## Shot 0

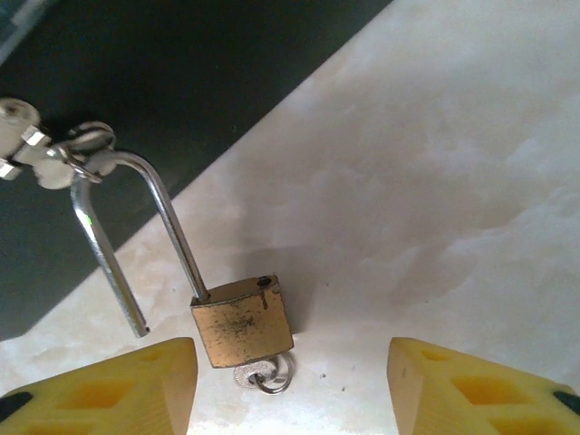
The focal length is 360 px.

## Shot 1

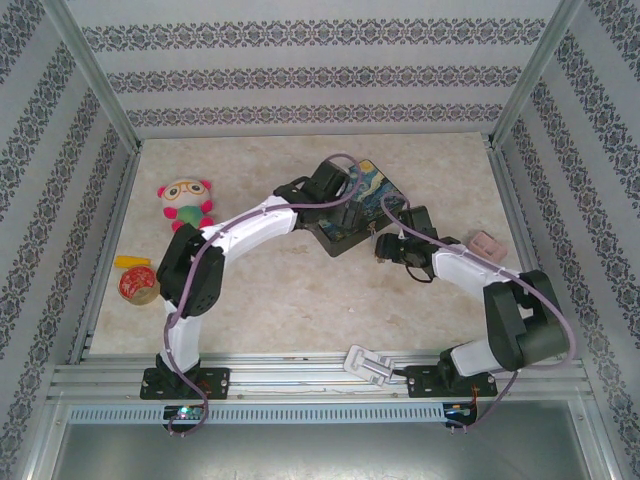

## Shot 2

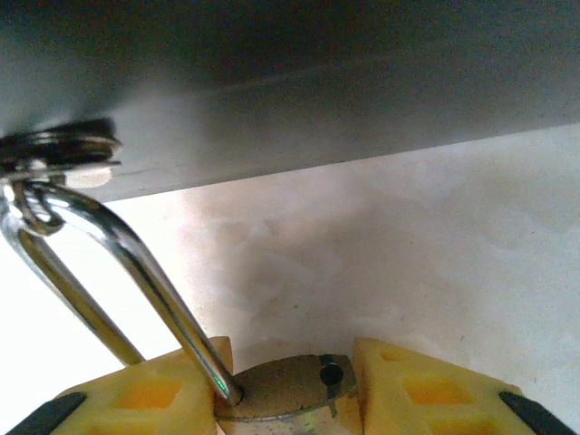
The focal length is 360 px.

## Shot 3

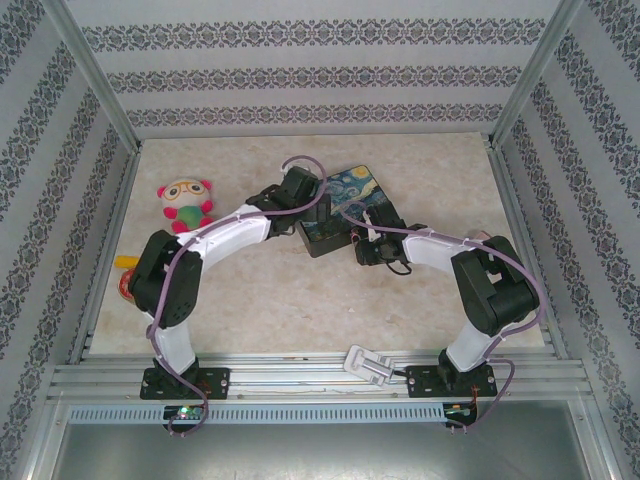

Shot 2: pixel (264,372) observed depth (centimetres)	8.6
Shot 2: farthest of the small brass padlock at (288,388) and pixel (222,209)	pixel (222,209)
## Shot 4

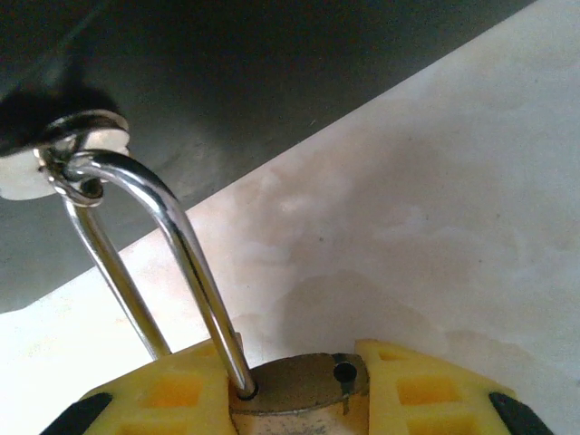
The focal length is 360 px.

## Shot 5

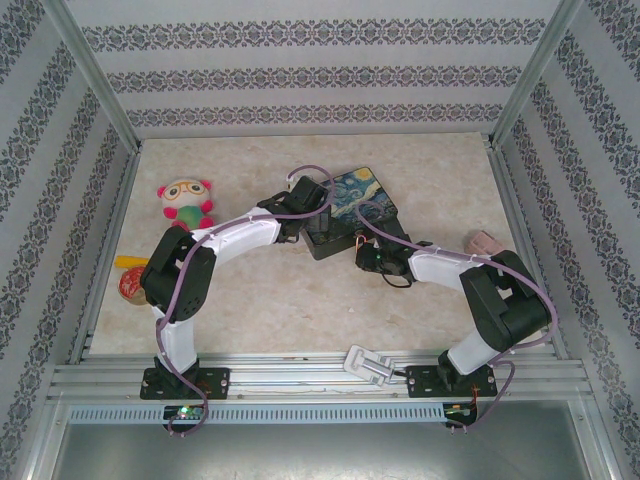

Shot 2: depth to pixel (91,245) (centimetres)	10.7
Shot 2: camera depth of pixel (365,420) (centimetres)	8.1
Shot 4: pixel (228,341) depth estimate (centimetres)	6.9
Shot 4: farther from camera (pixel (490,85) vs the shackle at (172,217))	pixel (490,85)
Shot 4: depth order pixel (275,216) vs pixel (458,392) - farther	pixel (275,216)
